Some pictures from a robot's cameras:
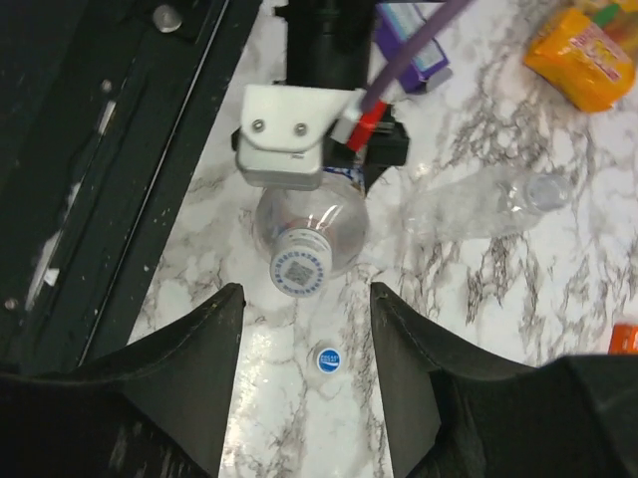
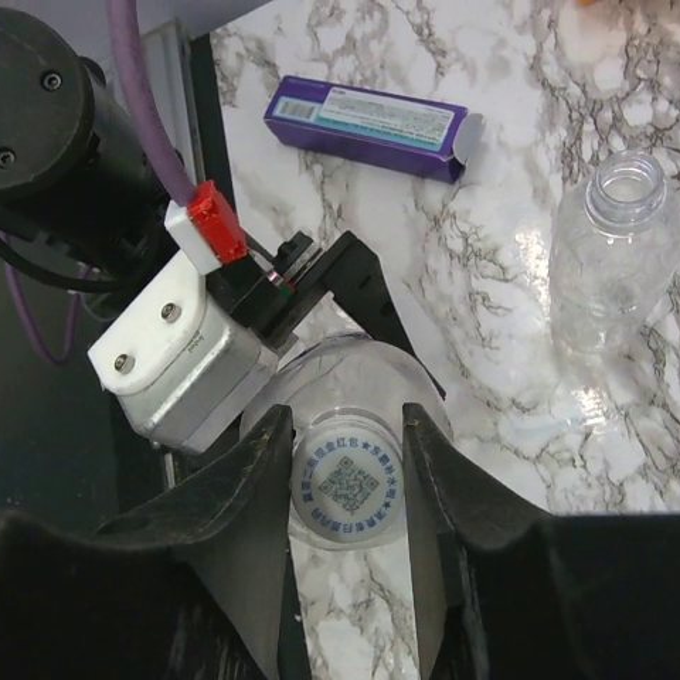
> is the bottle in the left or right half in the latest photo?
Right.
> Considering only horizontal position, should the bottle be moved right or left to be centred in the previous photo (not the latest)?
Left.
